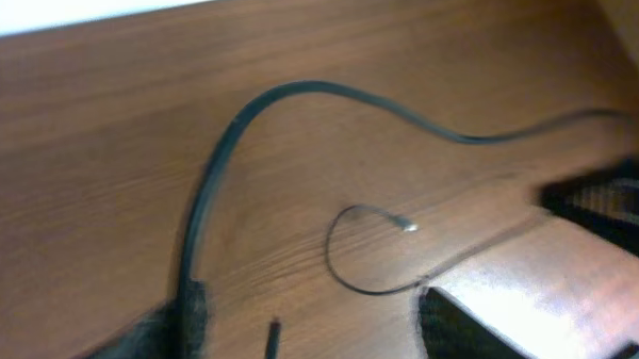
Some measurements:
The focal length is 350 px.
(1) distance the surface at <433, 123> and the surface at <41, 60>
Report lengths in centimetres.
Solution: Roughly 55.9 cm.
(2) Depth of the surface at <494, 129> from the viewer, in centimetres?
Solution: Roughly 58.6 cm.
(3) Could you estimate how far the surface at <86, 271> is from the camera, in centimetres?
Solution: That's 39.5 cm.
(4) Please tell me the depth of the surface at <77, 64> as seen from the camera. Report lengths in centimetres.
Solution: It's 44.9 cm away.
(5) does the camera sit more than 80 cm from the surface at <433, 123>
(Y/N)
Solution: N.
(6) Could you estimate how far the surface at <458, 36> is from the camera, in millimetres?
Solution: About 619 mm.
